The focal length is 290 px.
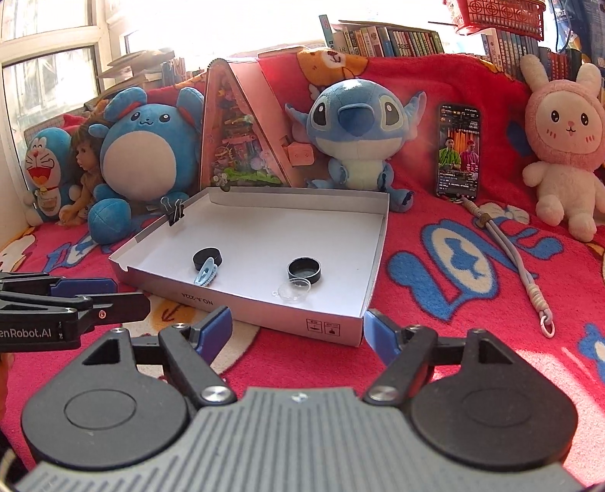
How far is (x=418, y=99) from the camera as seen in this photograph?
0.386 metres

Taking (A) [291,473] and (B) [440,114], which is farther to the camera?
(B) [440,114]

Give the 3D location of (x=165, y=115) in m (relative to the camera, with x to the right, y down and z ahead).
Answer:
(-0.233, -0.221, 0.412)

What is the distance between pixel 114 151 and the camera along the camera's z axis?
15.39 inches

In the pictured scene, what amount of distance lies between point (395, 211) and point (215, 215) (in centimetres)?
27.1

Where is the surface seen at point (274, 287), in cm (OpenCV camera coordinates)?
(-2.8, 4.1, 28.0)

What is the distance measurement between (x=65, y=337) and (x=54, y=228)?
60.7 centimetres

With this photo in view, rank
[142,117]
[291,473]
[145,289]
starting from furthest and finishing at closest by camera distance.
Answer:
[142,117]
[145,289]
[291,473]

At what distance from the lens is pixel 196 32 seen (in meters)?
0.606

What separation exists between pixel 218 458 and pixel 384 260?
283 mm

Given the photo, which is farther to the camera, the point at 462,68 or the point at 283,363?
the point at 462,68

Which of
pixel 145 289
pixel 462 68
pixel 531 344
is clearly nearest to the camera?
pixel 531 344

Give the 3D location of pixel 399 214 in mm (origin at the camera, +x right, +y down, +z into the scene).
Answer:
(136, -44, 385)

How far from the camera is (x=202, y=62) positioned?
19.45 inches

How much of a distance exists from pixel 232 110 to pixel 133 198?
0.769 ft

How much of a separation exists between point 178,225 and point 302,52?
0.362m

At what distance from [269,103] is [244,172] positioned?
12.0cm

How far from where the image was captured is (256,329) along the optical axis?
0.779 feet

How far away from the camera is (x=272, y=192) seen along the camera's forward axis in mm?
423

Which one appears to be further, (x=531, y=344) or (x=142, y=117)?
(x=142, y=117)

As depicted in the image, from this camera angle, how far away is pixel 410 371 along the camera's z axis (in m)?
0.065

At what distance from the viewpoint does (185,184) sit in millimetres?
462

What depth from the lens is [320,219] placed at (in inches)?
15.13
